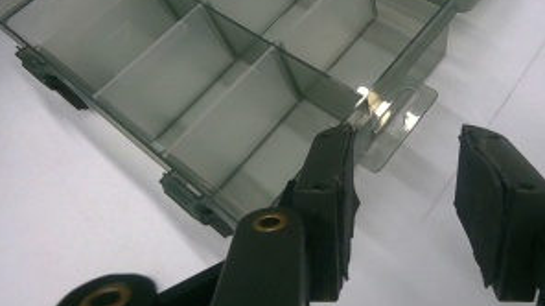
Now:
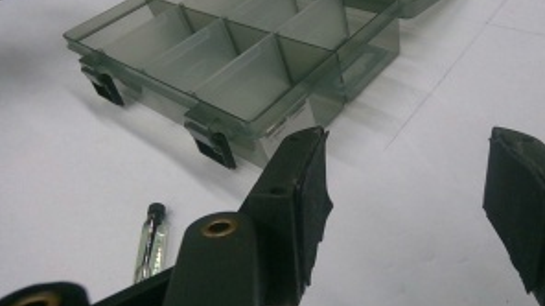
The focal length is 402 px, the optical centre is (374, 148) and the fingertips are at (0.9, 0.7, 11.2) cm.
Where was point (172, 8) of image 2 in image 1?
out of view
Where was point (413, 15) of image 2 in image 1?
[470, 7]
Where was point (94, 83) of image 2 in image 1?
[43, 82]
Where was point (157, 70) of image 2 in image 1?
[121, 98]
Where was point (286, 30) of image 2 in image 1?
[293, 40]
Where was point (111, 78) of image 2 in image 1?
[62, 81]
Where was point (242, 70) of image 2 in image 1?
[235, 104]
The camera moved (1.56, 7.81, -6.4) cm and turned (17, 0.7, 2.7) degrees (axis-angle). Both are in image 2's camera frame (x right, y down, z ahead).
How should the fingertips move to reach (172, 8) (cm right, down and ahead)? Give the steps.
Same point in image 1: out of view, so can't triangulate
Depth ≈ 27.7 cm
Right of the camera ≈ -14.1 cm
Down from the camera ≈ -9.8 cm
From the fingertips = (right, down, depth) - fingertips = (-14.1, -9.8, 27.7) - (0.9, 0.7, 11.2) = (-15.0, -10.5, 16.5) cm
Between the fingers? no
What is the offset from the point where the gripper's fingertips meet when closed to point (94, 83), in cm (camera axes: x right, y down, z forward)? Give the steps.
Same point in image 1: (43, 82)
Lens distortion: small
Without the rotation = (43, 82) rotated by (-17, -0.7, -2.7) degrees = (34, 218)
Parallax in y = 218 - 83 = 135 px
Pixels from centre = 218 - 148 = 70 px
Depth = (focal length · move down - pixels from centre · move ahead) / parallax = (402 · 7.81 - 70 · (-6.4)) / 135 = (3139.62 - (-448)) / 135 = 3587.62 / 135 = 26.6 cm
Right of the camera ≈ -18.7 cm
Down from the camera ≈ -4.4 cm
From the fingertips = (right, down, depth) - fingertips = (-18.7, -4.4, 26.6) - (0.9, 0.7, 11.2) = (-19.6, -5.1, 15.4) cm
Between the fingers? no
